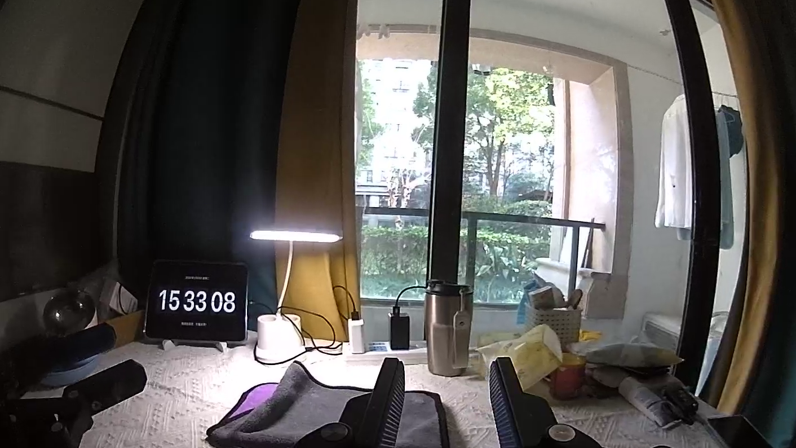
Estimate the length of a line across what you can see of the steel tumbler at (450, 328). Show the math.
Real span ≈ 8.4 cm
Edges: (424, 327), (471, 330)
Apparent span = sqrt((471 - 424)^2 + (330 - 327)^2) = 47 px
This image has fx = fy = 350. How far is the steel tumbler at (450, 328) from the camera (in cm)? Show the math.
Distance from the camera = focal length * real span / apparent span = 350 * 8.4 / 47 = 62.6 cm
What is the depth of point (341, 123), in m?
0.623
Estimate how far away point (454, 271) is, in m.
0.833
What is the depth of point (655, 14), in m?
1.680
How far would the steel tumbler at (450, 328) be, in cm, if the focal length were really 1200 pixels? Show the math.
Distance from the camera = focal length * real span / apparent span = 1200 * 8.4 / 47 = 214.5 cm
